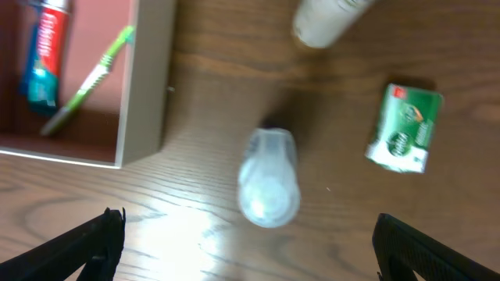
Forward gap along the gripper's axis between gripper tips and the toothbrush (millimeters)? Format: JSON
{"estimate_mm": 238}
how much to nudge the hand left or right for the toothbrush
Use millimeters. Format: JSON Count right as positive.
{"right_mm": -178}
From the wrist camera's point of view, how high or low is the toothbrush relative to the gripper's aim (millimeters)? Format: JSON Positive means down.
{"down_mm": -20}
